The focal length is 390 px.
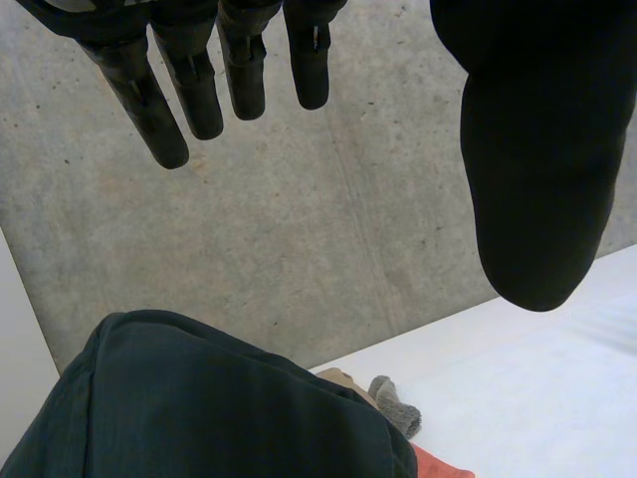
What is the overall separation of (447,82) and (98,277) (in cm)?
71.1

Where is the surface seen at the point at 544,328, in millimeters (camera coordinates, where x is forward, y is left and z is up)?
(578, -336, -128)

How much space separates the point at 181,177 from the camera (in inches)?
25.94

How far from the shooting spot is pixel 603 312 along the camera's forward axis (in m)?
0.57

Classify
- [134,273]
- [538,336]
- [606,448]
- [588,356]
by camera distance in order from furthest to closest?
[134,273] → [538,336] → [588,356] → [606,448]

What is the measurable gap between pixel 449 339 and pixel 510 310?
13.2 cm

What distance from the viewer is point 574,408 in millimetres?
393

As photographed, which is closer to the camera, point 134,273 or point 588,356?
point 588,356

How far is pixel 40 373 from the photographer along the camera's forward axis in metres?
0.59

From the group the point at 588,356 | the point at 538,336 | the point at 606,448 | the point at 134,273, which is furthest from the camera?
the point at 134,273

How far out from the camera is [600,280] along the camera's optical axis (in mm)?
688

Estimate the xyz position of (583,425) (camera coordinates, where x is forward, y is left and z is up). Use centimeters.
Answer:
(36.8, -25.1, -17.5)

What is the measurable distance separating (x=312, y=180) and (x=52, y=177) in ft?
1.39

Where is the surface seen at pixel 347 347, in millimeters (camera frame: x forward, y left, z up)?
(725, -53, -194)

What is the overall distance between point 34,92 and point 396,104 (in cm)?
60.3

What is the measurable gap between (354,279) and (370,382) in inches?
7.78

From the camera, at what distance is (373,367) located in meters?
0.63

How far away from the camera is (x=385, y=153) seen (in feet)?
2.35

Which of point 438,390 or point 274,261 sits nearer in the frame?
point 438,390

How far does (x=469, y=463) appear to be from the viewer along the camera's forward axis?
367 mm

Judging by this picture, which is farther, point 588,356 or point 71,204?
point 71,204

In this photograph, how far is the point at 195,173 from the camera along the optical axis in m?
0.66

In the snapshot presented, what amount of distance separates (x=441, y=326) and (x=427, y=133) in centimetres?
35.7
